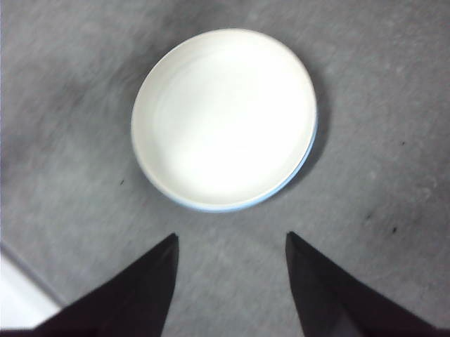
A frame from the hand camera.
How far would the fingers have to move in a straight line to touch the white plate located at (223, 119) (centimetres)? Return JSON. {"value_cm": 26}
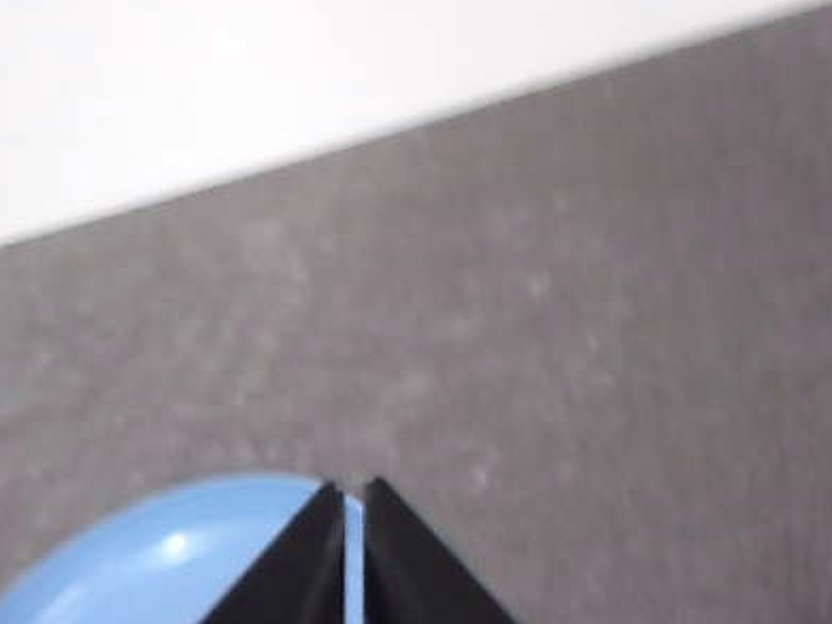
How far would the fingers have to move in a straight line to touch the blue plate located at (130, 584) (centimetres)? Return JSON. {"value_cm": 30}
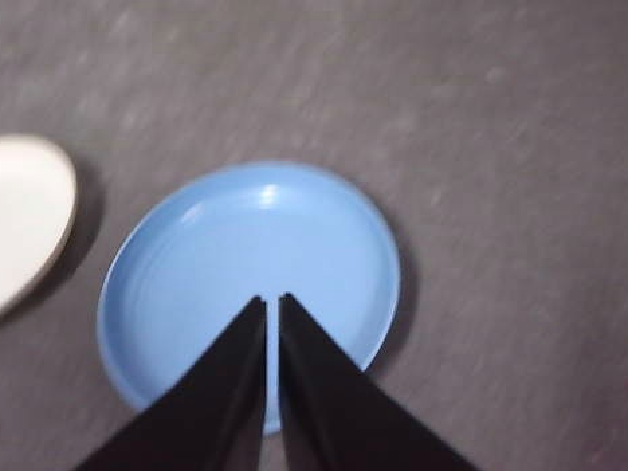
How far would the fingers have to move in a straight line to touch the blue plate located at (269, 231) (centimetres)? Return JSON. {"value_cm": 31}
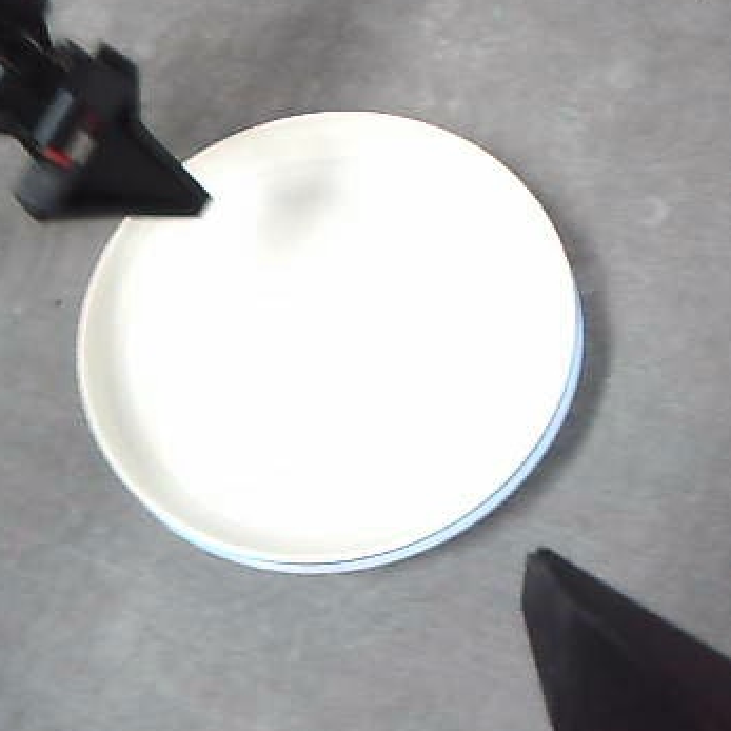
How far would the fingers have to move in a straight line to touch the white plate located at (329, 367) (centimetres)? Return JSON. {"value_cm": 29}
